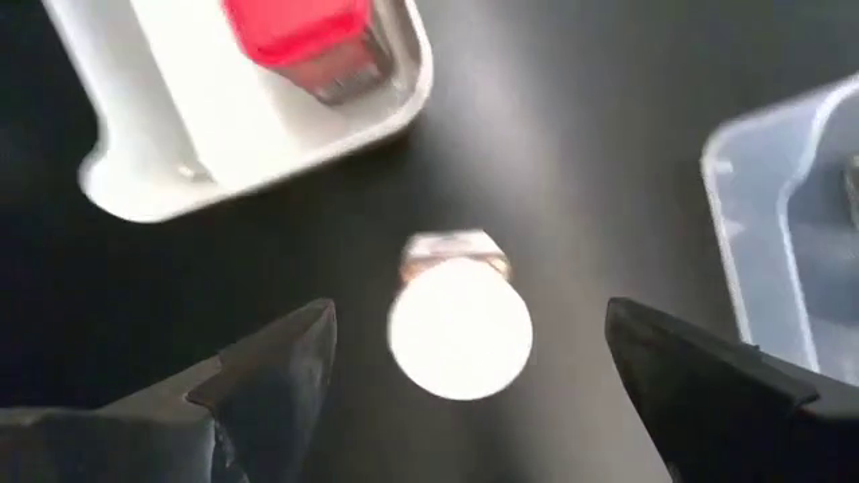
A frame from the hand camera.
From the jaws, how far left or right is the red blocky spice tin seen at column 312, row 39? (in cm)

5.4cm to the left

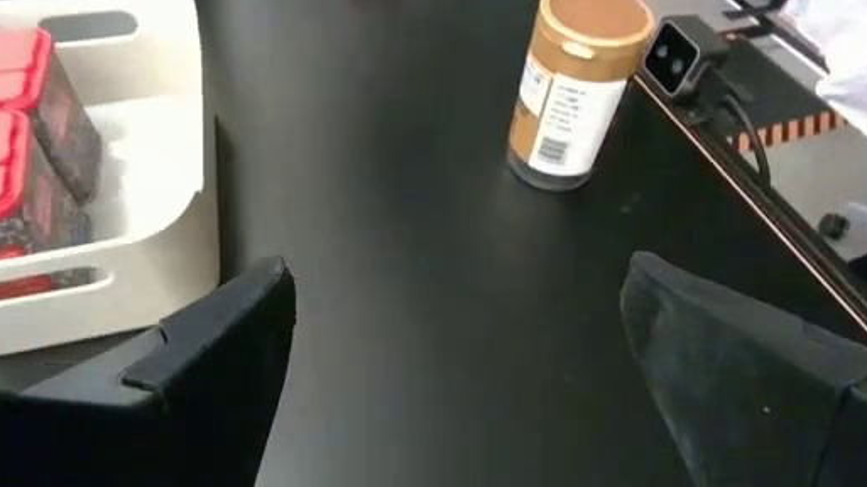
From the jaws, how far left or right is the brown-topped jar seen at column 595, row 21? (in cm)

8.4cm to the right

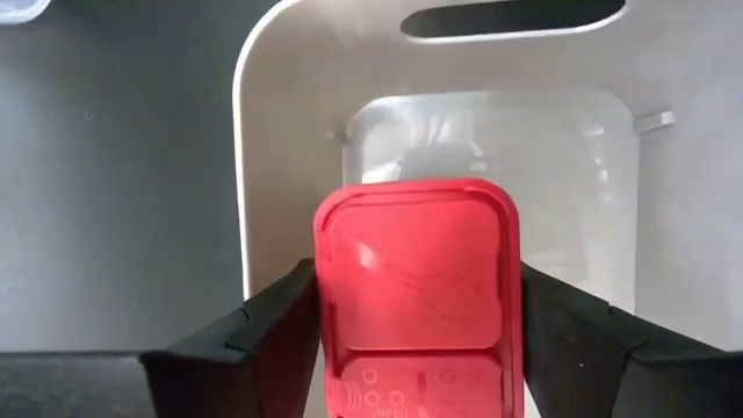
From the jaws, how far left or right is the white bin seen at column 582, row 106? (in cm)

7.7cm to the right

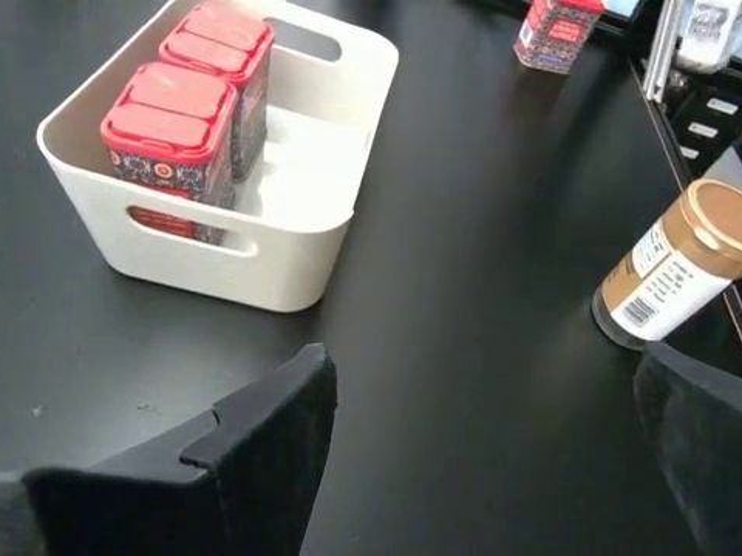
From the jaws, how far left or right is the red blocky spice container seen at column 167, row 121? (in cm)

13.8cm to the left

